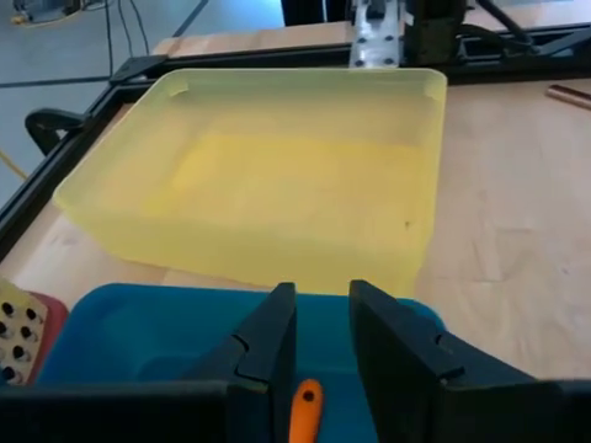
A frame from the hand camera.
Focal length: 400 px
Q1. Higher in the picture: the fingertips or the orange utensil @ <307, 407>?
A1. The fingertips.

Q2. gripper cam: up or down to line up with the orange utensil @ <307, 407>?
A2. Down.

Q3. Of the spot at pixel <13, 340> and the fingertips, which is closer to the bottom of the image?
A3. The spot at pixel <13, 340>.

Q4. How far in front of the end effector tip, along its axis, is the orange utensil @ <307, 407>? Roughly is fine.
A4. 3 inches.

